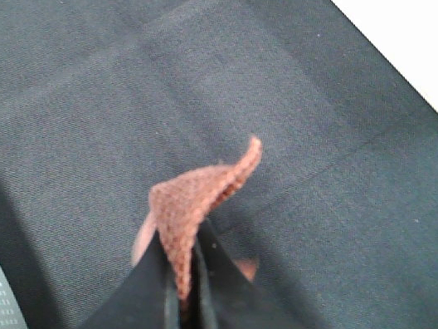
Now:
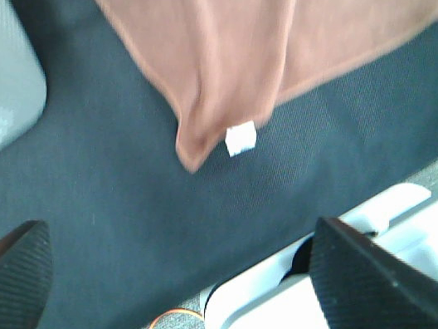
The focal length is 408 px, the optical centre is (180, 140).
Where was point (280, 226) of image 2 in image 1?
out of view
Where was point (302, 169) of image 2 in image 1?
out of view
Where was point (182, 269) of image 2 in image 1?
out of view
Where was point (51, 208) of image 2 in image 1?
out of view
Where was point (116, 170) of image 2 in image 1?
out of view
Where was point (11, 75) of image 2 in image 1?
out of view
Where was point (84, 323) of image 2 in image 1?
out of view
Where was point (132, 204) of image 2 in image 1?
out of view
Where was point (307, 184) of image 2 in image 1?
out of view
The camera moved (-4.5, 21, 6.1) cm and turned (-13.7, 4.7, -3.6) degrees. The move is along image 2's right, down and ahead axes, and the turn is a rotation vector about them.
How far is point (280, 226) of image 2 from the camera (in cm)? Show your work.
Same point in image 1: out of view, so can't triangulate
Depth ≈ 39.2 cm
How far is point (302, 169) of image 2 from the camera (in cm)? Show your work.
Same point in image 1: out of view, so can't triangulate
Depth ≈ 39.8 cm
